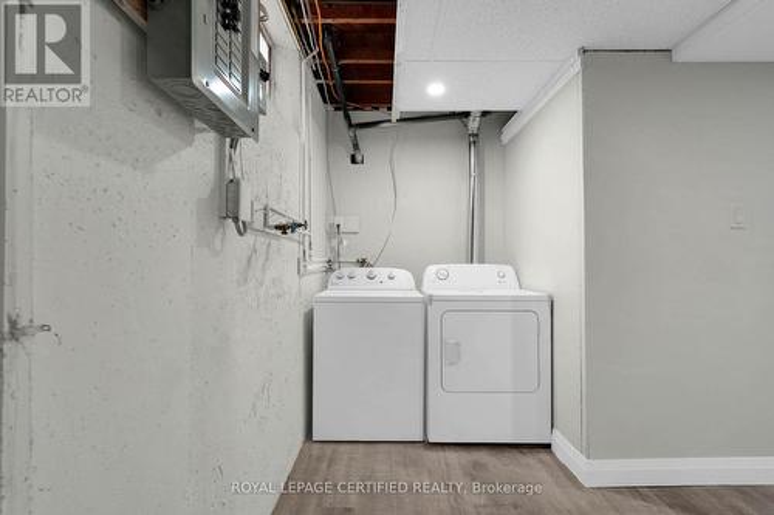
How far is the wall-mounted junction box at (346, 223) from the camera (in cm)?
348.0
